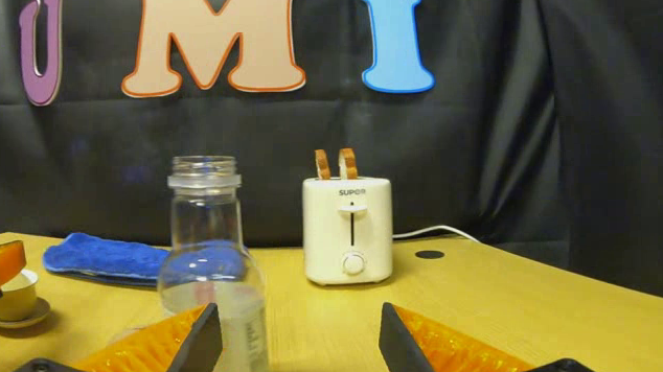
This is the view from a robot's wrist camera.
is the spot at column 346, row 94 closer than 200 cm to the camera Yes.
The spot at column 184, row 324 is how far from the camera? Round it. Approx. 12 cm.
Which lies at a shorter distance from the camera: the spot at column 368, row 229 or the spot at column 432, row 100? The spot at column 368, row 229.
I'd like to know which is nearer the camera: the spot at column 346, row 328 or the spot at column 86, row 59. The spot at column 346, row 328.
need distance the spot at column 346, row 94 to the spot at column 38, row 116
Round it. Approx. 70 cm.
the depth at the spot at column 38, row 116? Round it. Approx. 52 cm.
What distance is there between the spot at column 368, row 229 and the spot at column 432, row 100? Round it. Approx. 39 cm.
